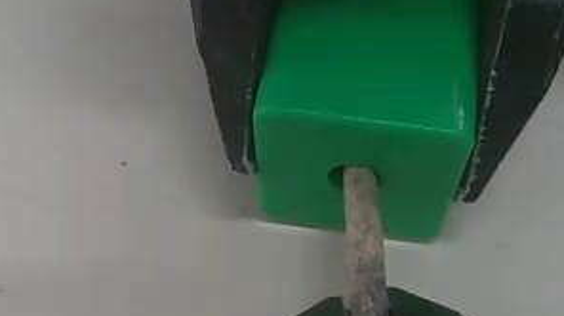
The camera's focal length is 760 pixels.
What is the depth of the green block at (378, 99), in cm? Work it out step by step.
Real size ≈ 2.7 cm
Edges: (260, 86), (476, 111)
Size in the image = √((476 - 260)² + (111 - 86)²) = 217 px
Depth = focal length × real size / size in the image = 760 × 2.7 / 217 = 9.5 cm
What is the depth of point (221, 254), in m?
0.113
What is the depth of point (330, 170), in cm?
10.2
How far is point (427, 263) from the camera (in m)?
0.113
